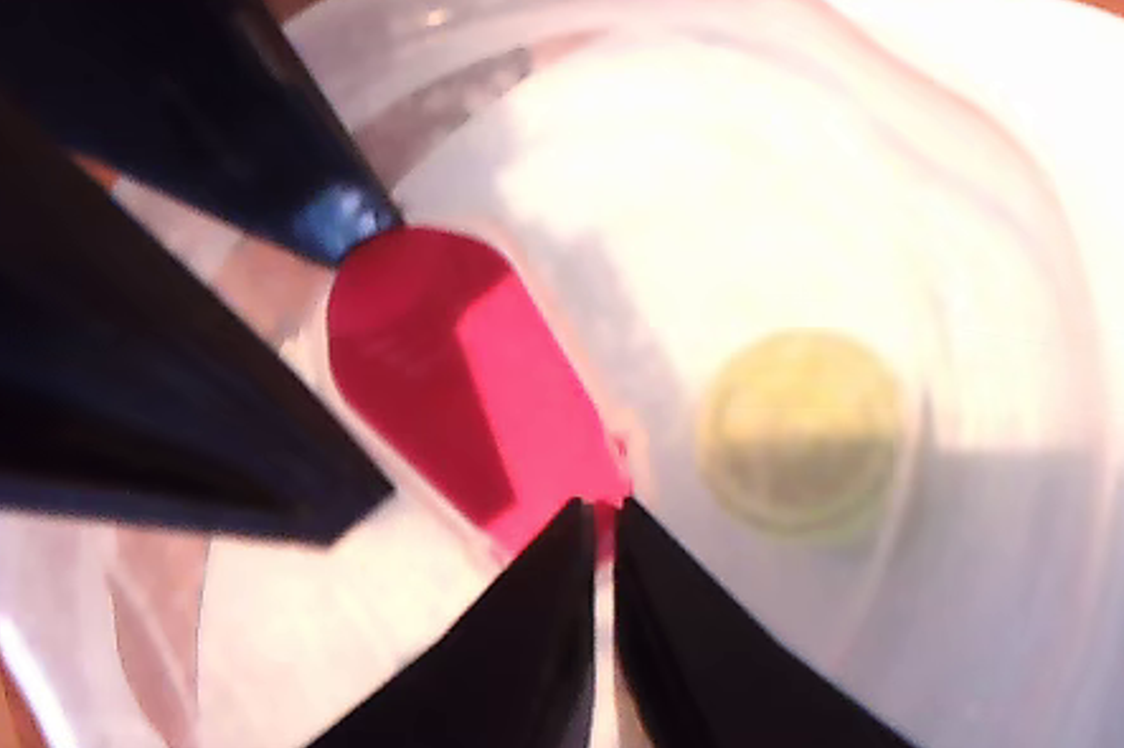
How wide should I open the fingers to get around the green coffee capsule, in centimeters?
about 3.2 centimeters
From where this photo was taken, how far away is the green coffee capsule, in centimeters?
about 18.8 centimeters
